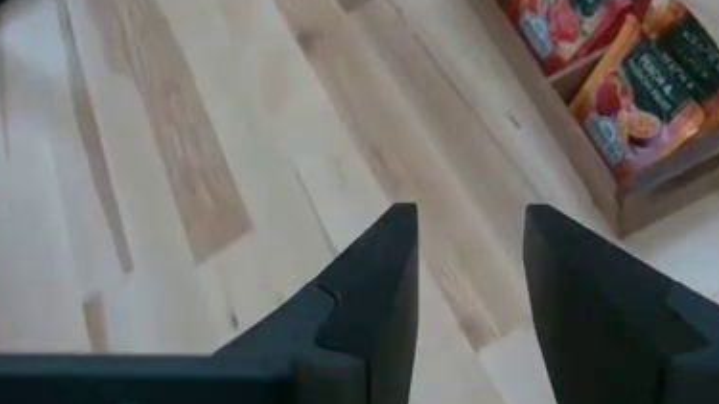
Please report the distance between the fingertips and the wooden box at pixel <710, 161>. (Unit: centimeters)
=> Estimated at 22.2 cm.
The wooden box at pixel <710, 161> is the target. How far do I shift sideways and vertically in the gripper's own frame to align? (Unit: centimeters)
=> It's 12.8 cm right and 6.4 cm down.
